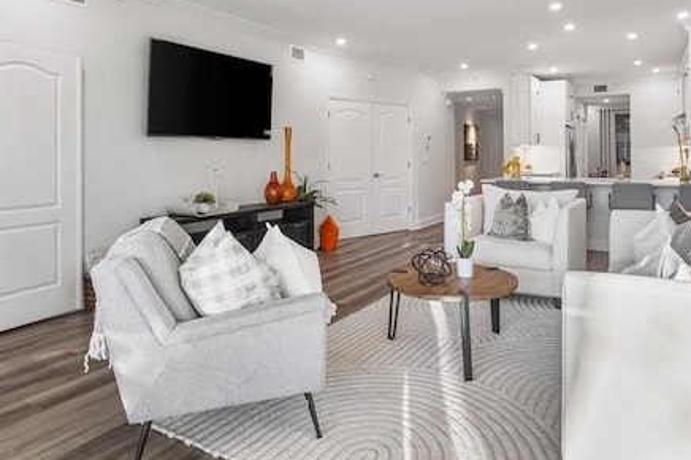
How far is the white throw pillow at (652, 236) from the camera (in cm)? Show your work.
Edge pixels: (669, 214), (634, 262)
Actual size ≈ 34.9 cm
Size in pixels = √((669 − 634)² + (262 − 214)²) = 59 px
Focal length ≈ 490 px
Distance = focal length × actual size ÷ size in pixels = 490 × 34.9 ÷ 59 = 289.8 cm
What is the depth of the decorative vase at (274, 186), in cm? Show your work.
Edge pixels: (274, 170), (273, 205)
Actual size ≈ 38.5 cm
Size in pixels = √((274 − 273)² + (205 − 170)²) = 35 px
Distance = focal length × actual size ÷ size in pixels = 490 × 38.5 ÷ 35 = 539.0 cm
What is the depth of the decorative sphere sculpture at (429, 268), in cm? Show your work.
Edge pixels: (412, 266), (451, 266)
Actual size ≈ 24.6 cm
Size in pixels = 451 − 412 = 39 px
Distance = focal length × actual size ÷ size in pixels = 490 × 24.6 ÷ 39 = 309.1 cm
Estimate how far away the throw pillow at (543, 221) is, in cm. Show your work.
Edge pixels: (551, 197), (542, 243)
Actual size ≈ 38.7 cm
Size in pixels = √((551 − 542)² + (243 − 197)²) = 47 px
Distance = focal length × actual size ÷ size in pixels = 490 × 38.7 ÷ 47 = 403.5 cm
